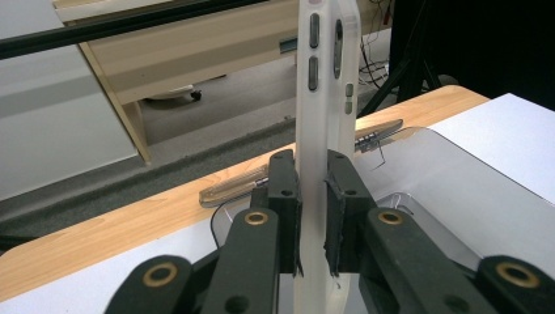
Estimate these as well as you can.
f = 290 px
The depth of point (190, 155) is 144.3 cm.
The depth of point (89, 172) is 141.9 cm.
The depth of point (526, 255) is 23.2 cm.
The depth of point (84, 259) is 34.5 cm.
